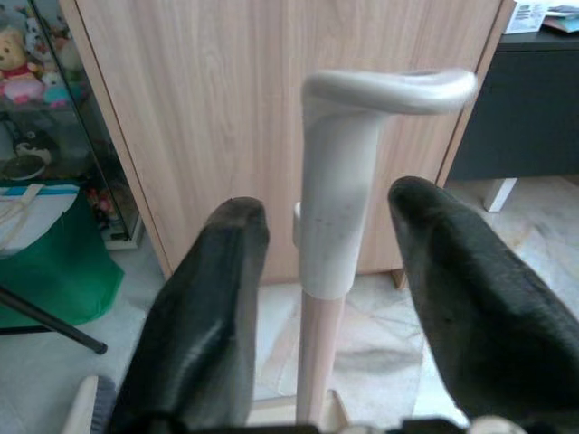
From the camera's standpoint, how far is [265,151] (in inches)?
22.87

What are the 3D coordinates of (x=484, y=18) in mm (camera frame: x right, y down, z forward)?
(253, -253, 478)

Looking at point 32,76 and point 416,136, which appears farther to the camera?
point 32,76

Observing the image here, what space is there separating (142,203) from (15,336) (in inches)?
19.52

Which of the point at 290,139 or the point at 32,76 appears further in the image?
the point at 32,76

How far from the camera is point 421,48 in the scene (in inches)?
19.48

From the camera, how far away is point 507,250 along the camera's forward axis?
6.7 centimetres

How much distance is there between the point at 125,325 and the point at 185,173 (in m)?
0.445

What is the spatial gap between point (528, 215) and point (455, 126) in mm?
694

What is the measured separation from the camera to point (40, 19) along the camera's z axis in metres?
0.821

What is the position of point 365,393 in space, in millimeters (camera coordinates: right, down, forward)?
(148, 362, 722)

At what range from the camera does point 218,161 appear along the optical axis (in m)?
0.585

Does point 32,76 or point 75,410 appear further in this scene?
point 32,76

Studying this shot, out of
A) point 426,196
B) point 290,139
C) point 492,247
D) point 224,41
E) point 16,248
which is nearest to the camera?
point 492,247

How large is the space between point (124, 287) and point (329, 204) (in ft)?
3.012

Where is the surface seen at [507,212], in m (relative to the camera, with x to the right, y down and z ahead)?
(0.653, 0.005, 1.103)

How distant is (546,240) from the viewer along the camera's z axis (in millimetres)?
1022

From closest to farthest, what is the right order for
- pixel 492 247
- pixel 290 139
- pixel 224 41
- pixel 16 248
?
pixel 492 247 → pixel 224 41 → pixel 290 139 → pixel 16 248

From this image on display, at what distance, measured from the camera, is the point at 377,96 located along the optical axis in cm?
6.4

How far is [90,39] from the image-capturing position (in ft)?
1.471

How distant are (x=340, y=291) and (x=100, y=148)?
0.838 m

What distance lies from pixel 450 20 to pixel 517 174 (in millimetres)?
541

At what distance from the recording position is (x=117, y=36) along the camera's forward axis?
0.445 m
